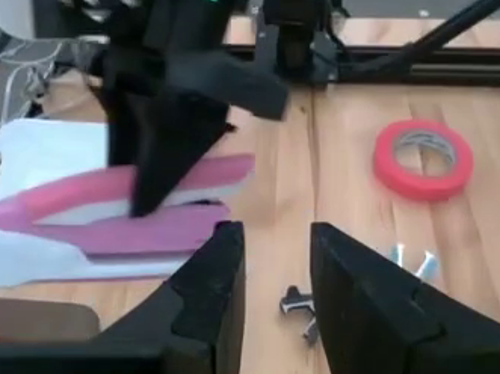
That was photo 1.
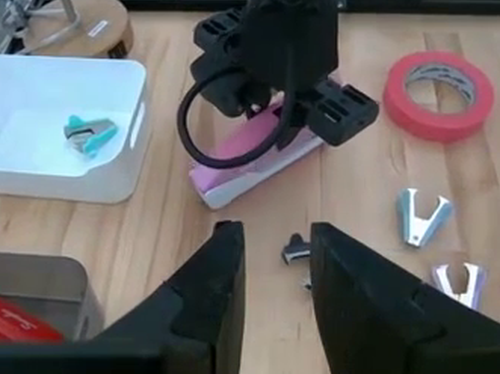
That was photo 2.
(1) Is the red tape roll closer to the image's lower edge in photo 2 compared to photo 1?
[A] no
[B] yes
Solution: A
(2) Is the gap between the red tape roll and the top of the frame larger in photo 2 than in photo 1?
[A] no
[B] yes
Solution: A
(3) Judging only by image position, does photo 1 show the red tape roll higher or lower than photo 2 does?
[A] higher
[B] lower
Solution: B
